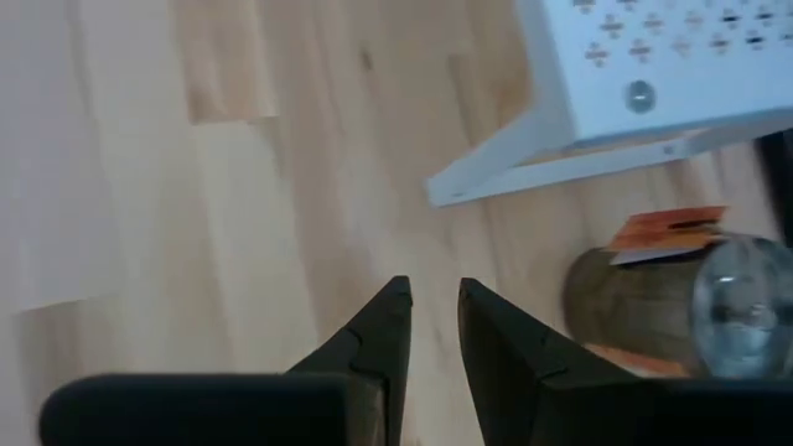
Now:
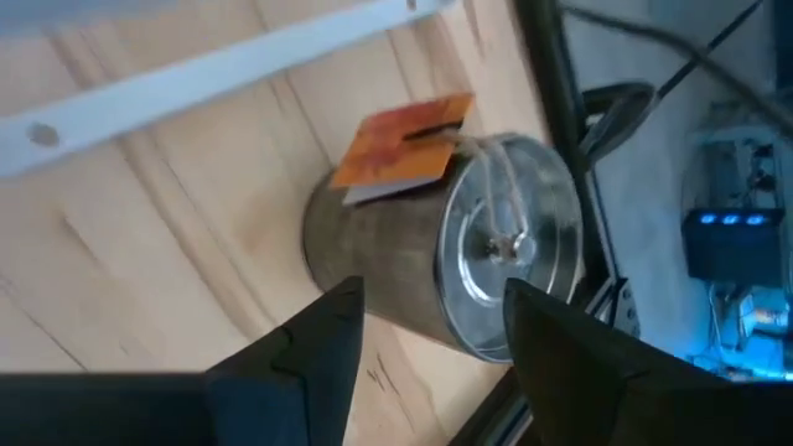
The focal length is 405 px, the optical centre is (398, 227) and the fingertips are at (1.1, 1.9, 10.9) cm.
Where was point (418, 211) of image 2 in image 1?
[677, 271]
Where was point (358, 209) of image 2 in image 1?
[624, 269]
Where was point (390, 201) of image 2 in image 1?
[654, 264]
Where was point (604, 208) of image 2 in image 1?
out of view
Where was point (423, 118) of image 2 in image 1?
[684, 217]
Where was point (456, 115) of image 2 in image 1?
[711, 217]
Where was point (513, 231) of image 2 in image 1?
[752, 302]
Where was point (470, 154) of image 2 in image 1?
[723, 240]
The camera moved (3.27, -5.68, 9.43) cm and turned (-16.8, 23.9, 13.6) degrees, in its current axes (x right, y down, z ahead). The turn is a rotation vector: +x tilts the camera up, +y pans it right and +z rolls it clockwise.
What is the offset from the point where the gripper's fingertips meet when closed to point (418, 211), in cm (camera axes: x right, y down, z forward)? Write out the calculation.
In image 1: (677, 271)
Lens distortion: small
Without the rotation = (677, 271) rotated by (16.8, -23.9, -13.6) degrees = (468, 113)
Parallax in y = 113 - 211 = -98 px
Pixels from centre = 113 - 227 = -114 px
Depth = (focal length × move down - pixels from centre × move ahead) / parallax = (405 × (-5.68) - (-114) × 9.43) / (-98) = (-2300.4 - (-1075.02)) / (-98) = -1225.38 / (-98) = 12.5 cm
Right of the camera = (x - centre x) × depth / focal length = (418 - 398) × 12.5 / 405 = 0.6 cm
Down from the camera = (y - centre y) × depth / focal length = (211 - 227) × 12.5 / 405 = -0.5 cm
Offset = (right, down, depth) - fingertips = (0.6, -0.5, 12.5) - (1.1, 1.9, 10.9) = (-0.5, -2.4, 1.6) cm
Is that point where the fingertips would close? no
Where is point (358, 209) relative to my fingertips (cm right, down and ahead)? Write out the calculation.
In image 1: (624, 269)
Lens distortion: small
Without the rotation = (624, 269) rotated by (16.8, -23.9, -13.6) degrees = (428, 120)
Parallax in y = 120 - 209 = -89 px
Pixels from centre = 120 - 227 = -107 px
Depth = (focal length × move down - pixels from centre × move ahead) / parallax = (405 × (-5.68) - (-107) × 9.43) / (-89) = (-2300.4 - (-1009.01)) / (-89) = -1291.39 / (-89) = 14.5 cm
Right of the camera = (x - centre x) × depth / focal length = (358 - 398) × 14.5 / 405 = -1.4 cm
Down from the camera = (y - centre y) × depth / focal length = (209 - 227) × 14.5 / 405 = -0.6 cm
Offset = (right, down, depth) - fingertips = (-1.4, -0.6, 14.5) - (1.1, 1.9, 10.9) = (-2.5, -2.5, 3.6) cm
Is that point where the fingertips would close? no
